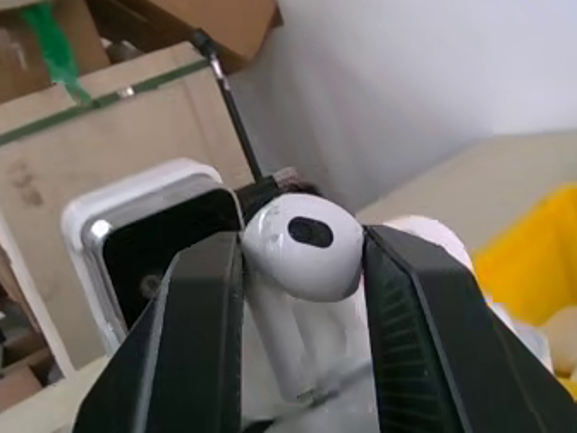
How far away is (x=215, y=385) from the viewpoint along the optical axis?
63 mm

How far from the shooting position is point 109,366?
6.8 centimetres

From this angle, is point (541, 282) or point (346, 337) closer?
point (346, 337)

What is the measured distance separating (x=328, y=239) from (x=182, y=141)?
3.382ft

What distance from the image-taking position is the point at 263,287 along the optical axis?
0.107m

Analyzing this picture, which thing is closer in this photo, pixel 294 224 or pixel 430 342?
pixel 430 342

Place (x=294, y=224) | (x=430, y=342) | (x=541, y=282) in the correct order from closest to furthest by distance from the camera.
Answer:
(x=430, y=342), (x=294, y=224), (x=541, y=282)

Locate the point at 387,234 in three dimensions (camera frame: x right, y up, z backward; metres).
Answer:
(0.014, -0.002, -0.094)

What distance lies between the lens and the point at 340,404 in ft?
0.357

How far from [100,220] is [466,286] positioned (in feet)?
0.408

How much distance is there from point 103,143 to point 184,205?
0.880 metres

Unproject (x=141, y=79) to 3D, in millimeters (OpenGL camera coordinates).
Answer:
(-229, 212, -1043)

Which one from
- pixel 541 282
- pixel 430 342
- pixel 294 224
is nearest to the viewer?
pixel 430 342

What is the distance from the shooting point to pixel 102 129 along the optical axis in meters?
1.017

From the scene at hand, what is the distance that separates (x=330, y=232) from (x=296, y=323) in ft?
0.060

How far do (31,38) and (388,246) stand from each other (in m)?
0.955

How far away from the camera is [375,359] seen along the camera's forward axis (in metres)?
0.085

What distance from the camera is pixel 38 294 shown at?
991 millimetres

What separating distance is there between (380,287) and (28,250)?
978mm

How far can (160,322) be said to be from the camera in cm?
7.1

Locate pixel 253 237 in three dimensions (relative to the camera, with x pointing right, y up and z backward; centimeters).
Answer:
(-0.5, -0.3, -9.9)

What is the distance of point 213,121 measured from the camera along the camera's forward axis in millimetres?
1137
